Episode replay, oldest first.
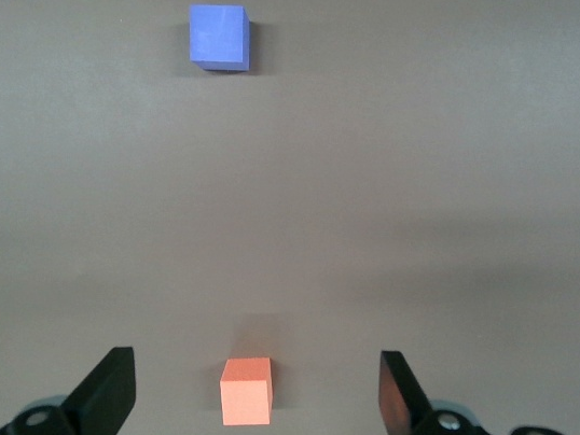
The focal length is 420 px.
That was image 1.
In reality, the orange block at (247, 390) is 6.6 cm wide.
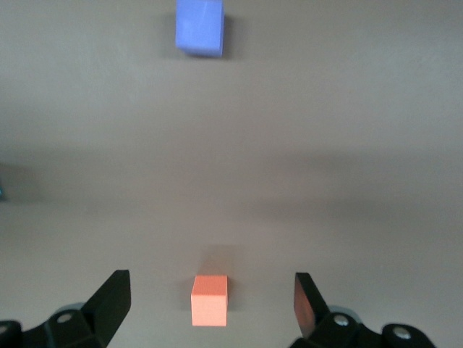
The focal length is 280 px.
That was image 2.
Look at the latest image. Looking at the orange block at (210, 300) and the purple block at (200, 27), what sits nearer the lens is the purple block.
